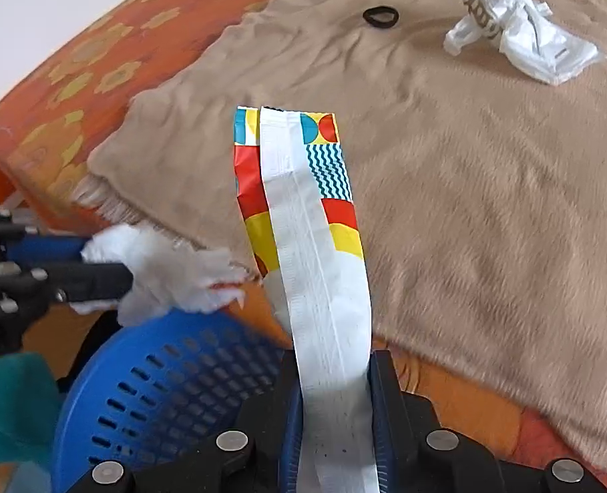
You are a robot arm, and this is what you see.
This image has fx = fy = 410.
<question>Is the camera closer to point column 528, row 45 than to the colourful wrapper at column 309, row 215?</question>
<answer>no</answer>
<question>Work out how far the blanket at column 579, row 215 is from the camera's viewpoint.</question>
<answer>Depth: 7.5 inches.</answer>
<question>Please determine how far apart the colourful wrapper at column 309, row 215 and point column 473, row 379 are.</question>
<answer>It comes to 4.3 inches.</answer>
